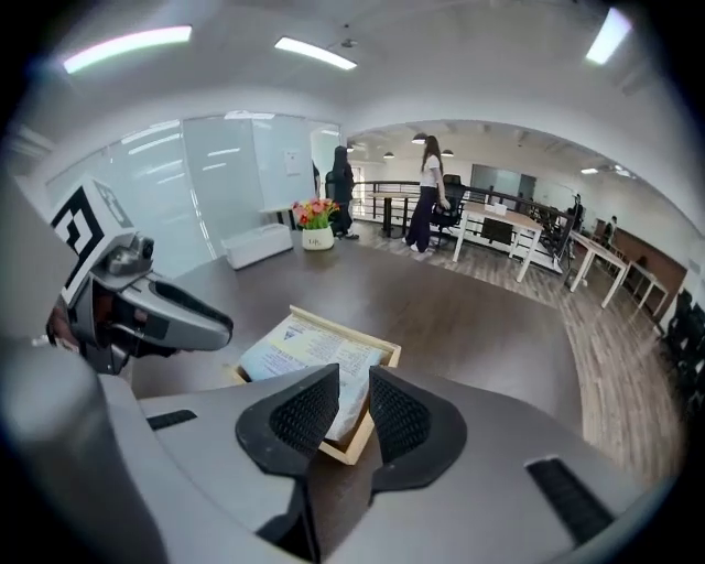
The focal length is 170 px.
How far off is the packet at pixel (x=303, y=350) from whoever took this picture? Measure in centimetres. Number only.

17.5

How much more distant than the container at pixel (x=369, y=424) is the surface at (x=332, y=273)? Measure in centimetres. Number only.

36.5

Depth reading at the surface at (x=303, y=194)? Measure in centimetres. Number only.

288.9

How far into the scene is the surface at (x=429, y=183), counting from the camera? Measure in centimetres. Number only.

175.2

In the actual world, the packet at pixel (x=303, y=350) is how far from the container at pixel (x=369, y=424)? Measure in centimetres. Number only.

10.3

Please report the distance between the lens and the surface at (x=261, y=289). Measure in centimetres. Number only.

41.7

